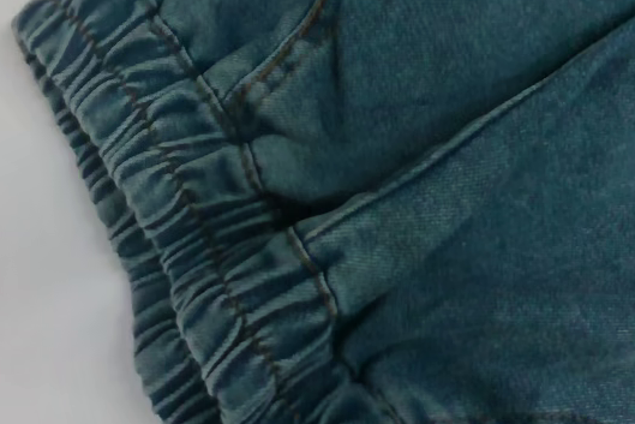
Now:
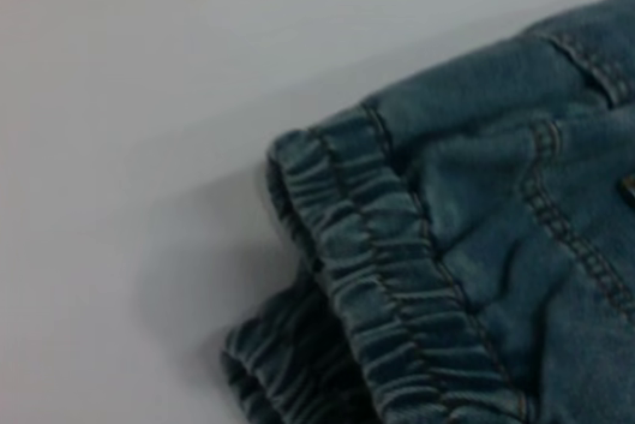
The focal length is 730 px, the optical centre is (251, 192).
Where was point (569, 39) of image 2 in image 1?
out of view
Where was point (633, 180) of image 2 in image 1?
out of view
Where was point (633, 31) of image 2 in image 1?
out of view
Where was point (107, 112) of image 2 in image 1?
out of view
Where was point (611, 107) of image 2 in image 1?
out of view
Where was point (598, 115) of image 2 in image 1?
out of view
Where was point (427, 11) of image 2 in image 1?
out of view
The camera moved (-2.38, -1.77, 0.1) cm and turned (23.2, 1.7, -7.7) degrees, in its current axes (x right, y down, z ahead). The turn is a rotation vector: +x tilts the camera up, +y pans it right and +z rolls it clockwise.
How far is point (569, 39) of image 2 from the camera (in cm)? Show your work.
In image 1: out of view, so can't triangulate
Estimated depth ≈ 26.8 cm
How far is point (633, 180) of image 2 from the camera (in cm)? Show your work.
In image 1: out of view, so can't triangulate
Estimated depth ≈ 26.1 cm
